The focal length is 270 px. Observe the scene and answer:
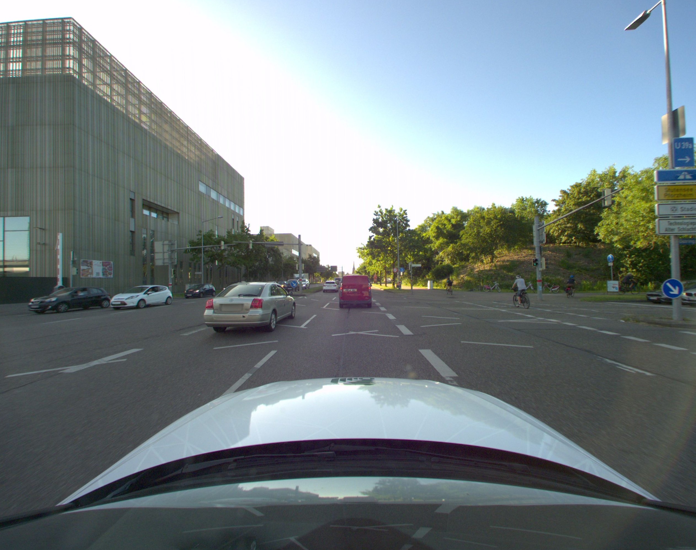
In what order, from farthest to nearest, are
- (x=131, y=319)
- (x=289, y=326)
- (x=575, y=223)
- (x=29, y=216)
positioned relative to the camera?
1. (x=575, y=223)
2. (x=29, y=216)
3. (x=131, y=319)
4. (x=289, y=326)

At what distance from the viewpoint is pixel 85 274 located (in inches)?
1060

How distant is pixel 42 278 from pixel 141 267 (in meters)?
10.5

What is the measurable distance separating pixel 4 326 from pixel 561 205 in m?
50.7

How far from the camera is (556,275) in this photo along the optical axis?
3010 centimetres

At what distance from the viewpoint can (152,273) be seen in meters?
36.1

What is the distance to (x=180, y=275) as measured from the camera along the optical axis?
137 feet

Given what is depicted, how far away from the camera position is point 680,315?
9.94m

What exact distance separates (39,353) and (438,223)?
53252 mm

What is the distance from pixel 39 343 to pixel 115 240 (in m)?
30.7

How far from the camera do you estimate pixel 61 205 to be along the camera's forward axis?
2584 centimetres

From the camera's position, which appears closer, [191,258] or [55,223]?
[55,223]

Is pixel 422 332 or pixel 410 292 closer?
pixel 422 332

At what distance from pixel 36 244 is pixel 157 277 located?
12035mm

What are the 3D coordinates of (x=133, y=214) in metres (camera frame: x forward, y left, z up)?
(33.10, 26.41, 7.31)

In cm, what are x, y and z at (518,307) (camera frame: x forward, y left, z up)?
(1389, -890, -164)

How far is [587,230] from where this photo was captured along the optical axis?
34156 millimetres

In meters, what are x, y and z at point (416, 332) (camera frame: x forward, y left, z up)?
(7.35, -1.90, -1.56)

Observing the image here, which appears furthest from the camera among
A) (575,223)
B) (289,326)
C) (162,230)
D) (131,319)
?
(162,230)

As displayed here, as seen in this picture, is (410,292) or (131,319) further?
(410,292)

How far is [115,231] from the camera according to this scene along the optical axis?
30.5m

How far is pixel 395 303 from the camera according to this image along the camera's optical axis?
16460 mm

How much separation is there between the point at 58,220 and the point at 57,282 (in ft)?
30.6
